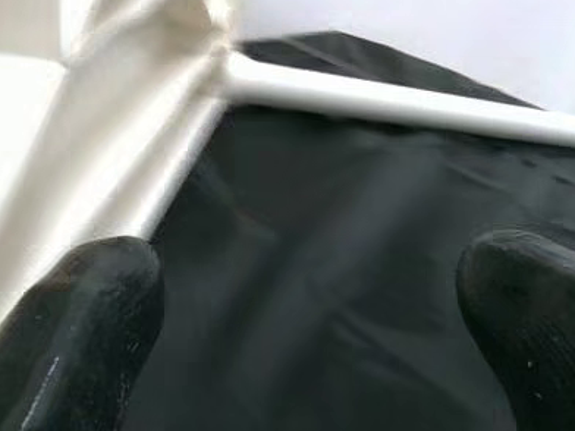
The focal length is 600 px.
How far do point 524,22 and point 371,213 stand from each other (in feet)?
2.186

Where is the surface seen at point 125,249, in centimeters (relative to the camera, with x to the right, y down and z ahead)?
(-2.4, 0.5, 8.7)

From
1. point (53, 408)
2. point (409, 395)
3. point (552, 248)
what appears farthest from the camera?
point (409, 395)

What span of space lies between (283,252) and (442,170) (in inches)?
5.96

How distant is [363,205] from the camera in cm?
34.8

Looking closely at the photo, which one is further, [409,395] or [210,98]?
[210,98]

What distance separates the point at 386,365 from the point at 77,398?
18.7cm

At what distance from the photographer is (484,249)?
3.68 inches

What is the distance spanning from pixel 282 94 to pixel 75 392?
424 mm

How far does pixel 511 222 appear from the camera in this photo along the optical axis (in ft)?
1.131

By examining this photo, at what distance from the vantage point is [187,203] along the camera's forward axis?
333mm

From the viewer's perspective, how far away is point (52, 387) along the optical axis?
59mm

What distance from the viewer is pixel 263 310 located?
0.848 feet

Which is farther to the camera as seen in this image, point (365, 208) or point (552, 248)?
point (365, 208)

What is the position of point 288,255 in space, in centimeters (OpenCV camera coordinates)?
(0.0, 2.0, 29.6)

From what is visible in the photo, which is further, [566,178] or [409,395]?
[566,178]

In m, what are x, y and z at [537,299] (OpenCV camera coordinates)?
(0.033, 0.011, 0.079)

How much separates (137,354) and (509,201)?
32.6 cm

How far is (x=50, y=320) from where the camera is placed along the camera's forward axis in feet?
0.217

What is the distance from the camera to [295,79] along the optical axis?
1.553 feet

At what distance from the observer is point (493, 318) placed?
0.297 ft

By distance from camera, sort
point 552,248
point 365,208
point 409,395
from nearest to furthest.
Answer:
point 552,248, point 409,395, point 365,208
